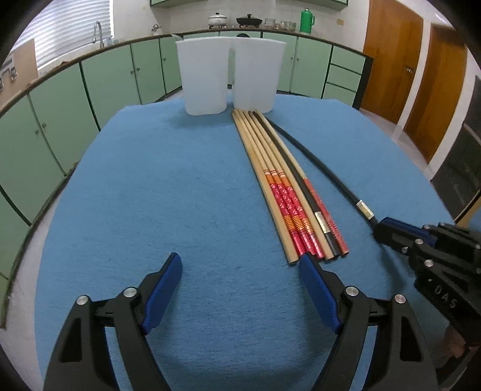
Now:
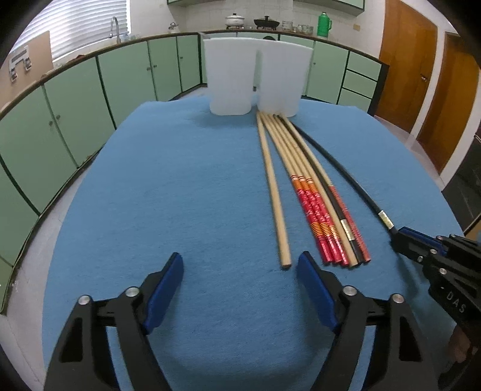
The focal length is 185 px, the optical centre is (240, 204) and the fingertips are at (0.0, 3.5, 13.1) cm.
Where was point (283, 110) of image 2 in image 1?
[258, 106]
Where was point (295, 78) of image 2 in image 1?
[269, 74]
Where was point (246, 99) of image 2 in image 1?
[221, 98]
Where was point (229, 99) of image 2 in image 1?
[204, 98]
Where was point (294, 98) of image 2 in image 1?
[268, 94]
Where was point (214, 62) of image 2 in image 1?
[186, 63]
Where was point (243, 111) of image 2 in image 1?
[218, 110]
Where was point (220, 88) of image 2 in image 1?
[194, 88]
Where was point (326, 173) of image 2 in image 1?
[300, 166]
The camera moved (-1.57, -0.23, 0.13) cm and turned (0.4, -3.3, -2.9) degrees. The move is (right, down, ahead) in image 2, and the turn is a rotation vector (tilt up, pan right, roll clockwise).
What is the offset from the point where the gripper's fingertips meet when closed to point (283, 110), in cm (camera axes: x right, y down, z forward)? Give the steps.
Same point in image 1: (258, 106)
Lens distortion: too large to triangulate
Estimated depth ≈ 25.7 cm
Right of the camera ≈ 6.6 cm
Down from the camera ≈ -14.7 cm
From the fingertips = (right, down, depth) - fingertips = (6.6, -14.7, 25.7) - (0.0, 3.5, 13.1) = (6.6, -18.2, 12.6) cm
Between the fingers? no
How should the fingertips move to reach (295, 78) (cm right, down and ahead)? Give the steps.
Same point in image 1: (269, 74)
Lens distortion: too large to triangulate
Estimated depth ≈ 21.0 cm
Right of the camera ≈ 7.7 cm
Down from the camera ≈ -17.9 cm
From the fingertips = (right, down, depth) - fingertips = (7.7, -17.9, 21.0) - (0.0, 3.5, 13.1) = (7.7, -21.4, 7.9) cm
Between the fingers? no
